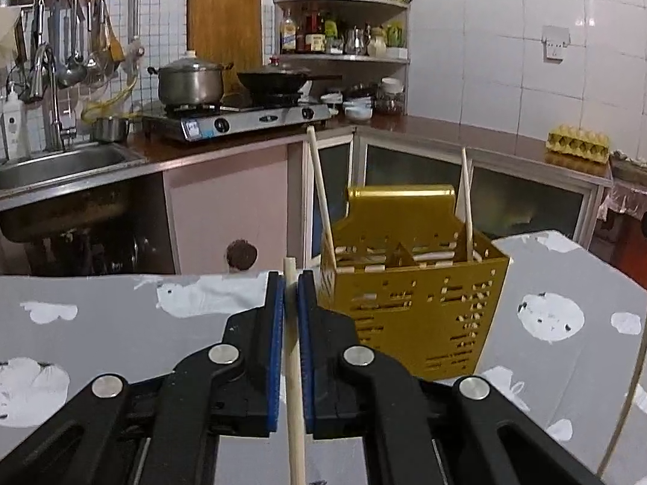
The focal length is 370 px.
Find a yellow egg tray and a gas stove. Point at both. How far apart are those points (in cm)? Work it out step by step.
Yellow egg tray: pixel (571, 140), depth ≈ 118.8 cm
Gas stove: pixel (190, 124), depth ≈ 114.0 cm
Difference across the image ≈ 146.4 cm
Depth difference = 118.8 − 114.0 = 4.8 cm
Total distance = √(difference across the image² + depth difference²) = √(146.4² + 4.8²) = 146.5 cm
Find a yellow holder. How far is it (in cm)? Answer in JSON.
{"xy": [420, 303], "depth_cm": 27.0}
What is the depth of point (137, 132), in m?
1.417
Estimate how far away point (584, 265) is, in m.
0.464
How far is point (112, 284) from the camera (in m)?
0.432
